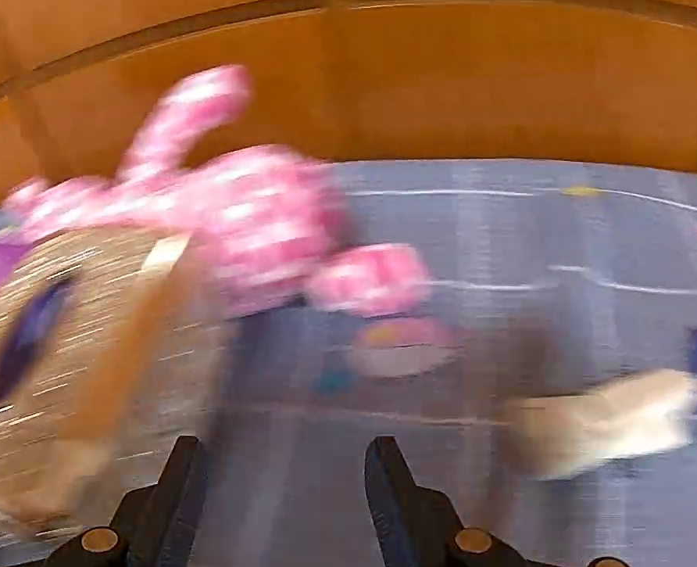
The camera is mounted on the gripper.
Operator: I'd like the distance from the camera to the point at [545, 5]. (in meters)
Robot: 0.344 meters.
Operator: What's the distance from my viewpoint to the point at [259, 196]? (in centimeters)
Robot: 24.7 centimeters.
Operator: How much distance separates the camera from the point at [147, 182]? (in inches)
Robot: 10.5 inches.
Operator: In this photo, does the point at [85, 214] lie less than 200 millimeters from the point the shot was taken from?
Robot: No.
